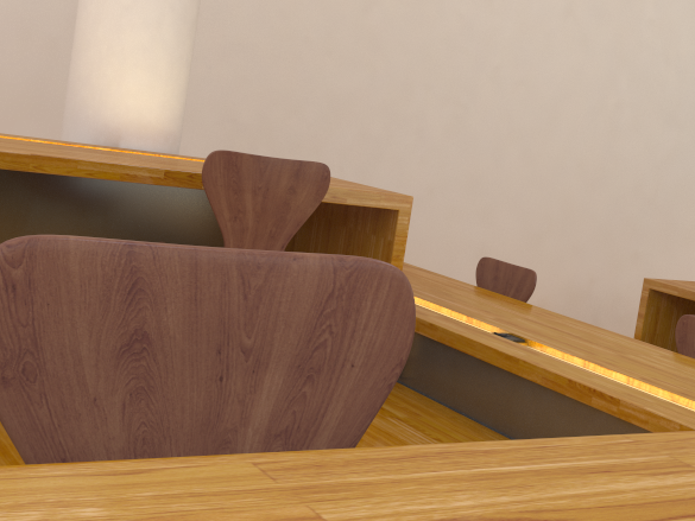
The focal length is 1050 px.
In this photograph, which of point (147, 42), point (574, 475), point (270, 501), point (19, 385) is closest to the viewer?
point (270, 501)

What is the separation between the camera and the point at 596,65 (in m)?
7.12

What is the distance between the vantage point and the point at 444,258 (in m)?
6.74

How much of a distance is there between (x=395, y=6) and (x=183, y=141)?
154 centimetres

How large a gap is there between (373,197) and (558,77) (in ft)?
13.1

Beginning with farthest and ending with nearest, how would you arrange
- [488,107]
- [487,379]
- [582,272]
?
[582,272], [488,107], [487,379]

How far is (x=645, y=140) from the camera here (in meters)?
7.49

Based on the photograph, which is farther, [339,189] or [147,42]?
[147,42]

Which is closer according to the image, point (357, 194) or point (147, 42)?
point (357, 194)

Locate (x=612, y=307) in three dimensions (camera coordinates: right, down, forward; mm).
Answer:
(1926, 345, 7620)

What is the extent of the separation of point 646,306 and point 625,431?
316cm

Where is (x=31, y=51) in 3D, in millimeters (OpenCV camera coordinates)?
(-1546, -1025, 5169)

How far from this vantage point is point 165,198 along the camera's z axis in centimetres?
375

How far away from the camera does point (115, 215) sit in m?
3.66

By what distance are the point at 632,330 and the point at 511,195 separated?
5.38 ft

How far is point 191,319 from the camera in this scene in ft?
2.84

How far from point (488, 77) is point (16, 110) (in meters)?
2.95

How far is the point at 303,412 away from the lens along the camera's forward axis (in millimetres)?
921

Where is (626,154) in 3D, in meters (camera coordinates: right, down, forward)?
(1.99, -0.75, 7.42)

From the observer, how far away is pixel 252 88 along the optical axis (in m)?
5.82

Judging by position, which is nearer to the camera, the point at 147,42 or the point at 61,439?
the point at 61,439

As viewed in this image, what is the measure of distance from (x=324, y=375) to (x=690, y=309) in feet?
17.4

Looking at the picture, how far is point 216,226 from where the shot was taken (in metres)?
3.87
